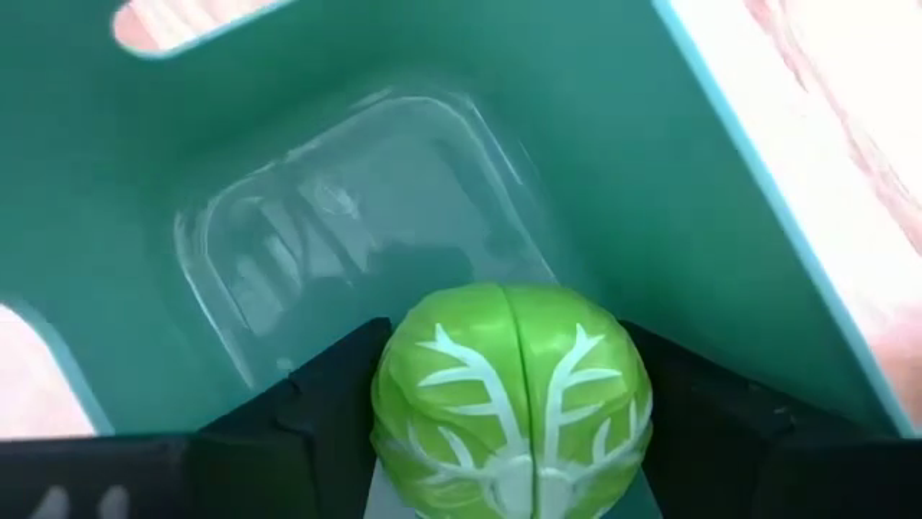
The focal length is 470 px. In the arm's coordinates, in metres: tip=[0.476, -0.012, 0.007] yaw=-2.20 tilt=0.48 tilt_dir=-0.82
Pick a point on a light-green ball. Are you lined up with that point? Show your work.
Light-green ball: pixel (513, 401)
Spot straight below the gripper: (507, 345)
Gap right in the picture ≈ -0.006 m
Gap up in the picture ≈ -0.007 m
Picture right, in the arm's axes = (cos(yaw), sin(yaw)) = (cos(-2.20), sin(-2.20)) = (-0.589, -0.808)
Picture up, in the arm's axes = (-sin(yaw), cos(yaw)) = (0.808, -0.589)
Move = gap right × picture right + gap up × picture up = -0.006 × (-0.589, -0.808) + (-0.007) × (0.808, -0.589) = (-0.002, 0.009) m
New position = tip + move = (0.476, -0.012) + (-0.002, 0.009) = (0.474, -0.003) m
Distance to move = √((-0.002)² + 0.009²) = 0.009 m
Lined up (within 0.02 m)? 0.009 < 0.02, so yes
